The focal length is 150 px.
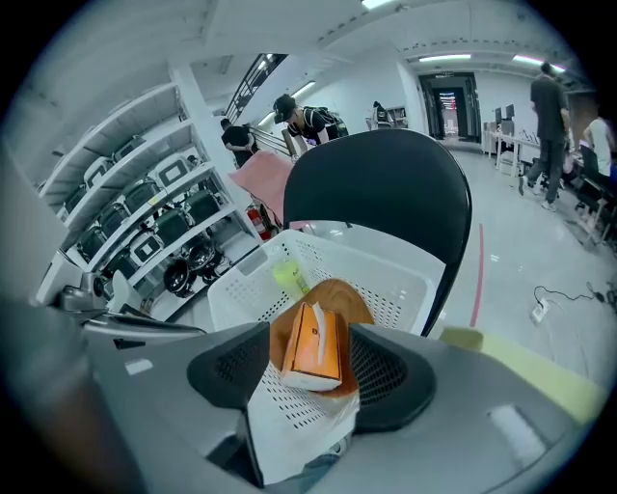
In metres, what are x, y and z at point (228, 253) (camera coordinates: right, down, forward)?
(-0.903, 0.016, 1.504)

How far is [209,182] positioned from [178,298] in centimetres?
136.8

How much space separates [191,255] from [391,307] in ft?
5.617

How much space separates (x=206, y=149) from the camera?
1099mm

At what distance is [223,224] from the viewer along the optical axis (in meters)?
1.973

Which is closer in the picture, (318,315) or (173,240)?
(318,315)

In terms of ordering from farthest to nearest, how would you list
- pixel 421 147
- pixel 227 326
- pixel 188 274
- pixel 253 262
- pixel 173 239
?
pixel 188 274 > pixel 173 239 > pixel 253 262 > pixel 227 326 > pixel 421 147

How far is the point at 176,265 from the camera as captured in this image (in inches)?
47.16

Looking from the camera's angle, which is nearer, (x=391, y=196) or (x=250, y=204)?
(x=391, y=196)

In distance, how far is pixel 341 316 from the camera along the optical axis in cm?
32.1

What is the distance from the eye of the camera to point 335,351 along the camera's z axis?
0.222 m

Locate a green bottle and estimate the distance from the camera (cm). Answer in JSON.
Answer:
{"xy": [287, 277], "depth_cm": 31.3}

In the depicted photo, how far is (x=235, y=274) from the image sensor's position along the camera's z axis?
325mm

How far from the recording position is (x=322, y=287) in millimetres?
348

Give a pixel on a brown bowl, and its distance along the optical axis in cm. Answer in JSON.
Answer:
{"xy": [337, 294], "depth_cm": 33.8}

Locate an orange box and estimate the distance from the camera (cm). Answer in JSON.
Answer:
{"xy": [313, 352], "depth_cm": 20.8}

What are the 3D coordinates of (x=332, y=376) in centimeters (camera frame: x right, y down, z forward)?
(3.5, 18.9, 17.9)

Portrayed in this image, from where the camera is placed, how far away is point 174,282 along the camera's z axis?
1.118 meters

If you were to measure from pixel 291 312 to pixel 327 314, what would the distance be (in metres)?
0.098

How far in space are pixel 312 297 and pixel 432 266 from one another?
0.894m
